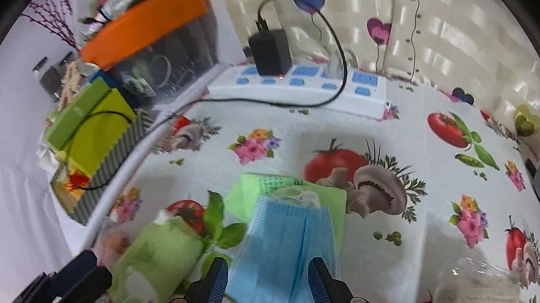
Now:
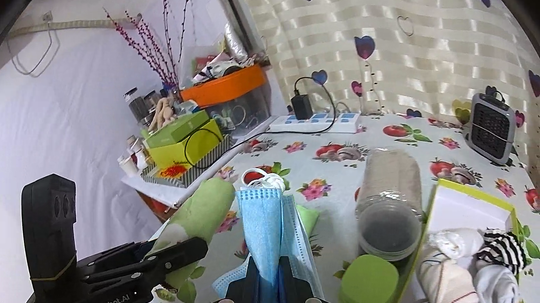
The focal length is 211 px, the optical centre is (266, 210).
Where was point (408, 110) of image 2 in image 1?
[457, 89]
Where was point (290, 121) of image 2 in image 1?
[247, 78]
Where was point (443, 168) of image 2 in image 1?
[517, 248]
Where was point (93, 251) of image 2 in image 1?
[41, 264]
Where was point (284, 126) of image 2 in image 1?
[234, 90]
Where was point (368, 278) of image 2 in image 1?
out of view
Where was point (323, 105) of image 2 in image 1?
[309, 49]
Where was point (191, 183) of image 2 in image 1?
[90, 216]
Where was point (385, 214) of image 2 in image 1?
out of view
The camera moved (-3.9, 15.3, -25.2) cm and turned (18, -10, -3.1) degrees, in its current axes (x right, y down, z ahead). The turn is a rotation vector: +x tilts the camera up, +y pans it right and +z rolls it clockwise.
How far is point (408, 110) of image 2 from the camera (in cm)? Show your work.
In image 1: (457, 89)
Lens distortion: too large to triangulate
Depth ≈ 43.2 cm
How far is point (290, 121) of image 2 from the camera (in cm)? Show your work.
In image 1: (247, 78)
Lens distortion: too large to triangulate
Depth ≈ 56.4 cm
